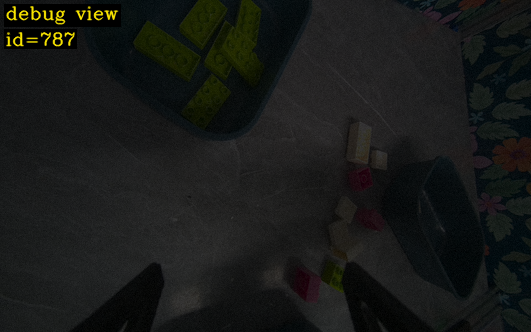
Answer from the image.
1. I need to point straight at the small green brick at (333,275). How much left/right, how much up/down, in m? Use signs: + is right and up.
(0.121, -0.176)
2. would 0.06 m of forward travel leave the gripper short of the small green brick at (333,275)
yes
